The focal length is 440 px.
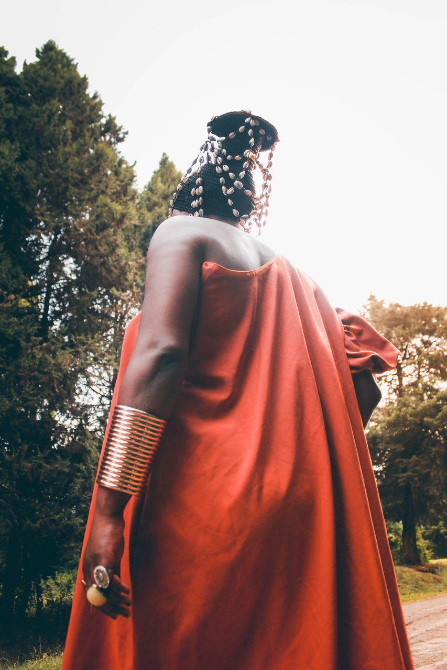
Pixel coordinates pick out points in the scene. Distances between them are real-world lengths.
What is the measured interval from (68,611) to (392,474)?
13.7 m

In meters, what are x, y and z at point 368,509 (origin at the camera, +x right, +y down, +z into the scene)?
(0.41, 0.50, 1.24)

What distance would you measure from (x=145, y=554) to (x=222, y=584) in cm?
21

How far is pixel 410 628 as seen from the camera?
5.27 metres

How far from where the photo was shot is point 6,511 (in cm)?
836

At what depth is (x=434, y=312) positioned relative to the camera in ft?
67.7

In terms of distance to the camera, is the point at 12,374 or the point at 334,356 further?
the point at 12,374

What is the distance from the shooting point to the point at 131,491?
3.56 feet

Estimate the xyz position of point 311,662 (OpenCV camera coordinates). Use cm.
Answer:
(21, 77, 103)

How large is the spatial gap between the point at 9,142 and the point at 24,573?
9629 mm

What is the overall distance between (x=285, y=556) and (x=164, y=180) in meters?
17.1

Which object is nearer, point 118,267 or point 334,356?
point 334,356

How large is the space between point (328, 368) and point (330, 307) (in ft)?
1.14

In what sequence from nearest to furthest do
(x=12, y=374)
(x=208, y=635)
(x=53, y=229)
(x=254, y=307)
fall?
1. (x=208, y=635)
2. (x=254, y=307)
3. (x=12, y=374)
4. (x=53, y=229)

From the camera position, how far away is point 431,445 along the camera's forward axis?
17984 millimetres

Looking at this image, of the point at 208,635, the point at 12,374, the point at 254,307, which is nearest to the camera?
the point at 208,635

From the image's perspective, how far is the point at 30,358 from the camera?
918 centimetres

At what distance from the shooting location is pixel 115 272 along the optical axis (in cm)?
1144

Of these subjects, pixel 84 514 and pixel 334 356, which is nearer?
pixel 334 356

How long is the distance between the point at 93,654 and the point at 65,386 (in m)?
9.09

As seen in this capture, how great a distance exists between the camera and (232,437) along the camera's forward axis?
1.18 metres

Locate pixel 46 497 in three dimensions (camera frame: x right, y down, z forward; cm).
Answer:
(-370, 338, 915)

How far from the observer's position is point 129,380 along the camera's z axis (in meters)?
1.13
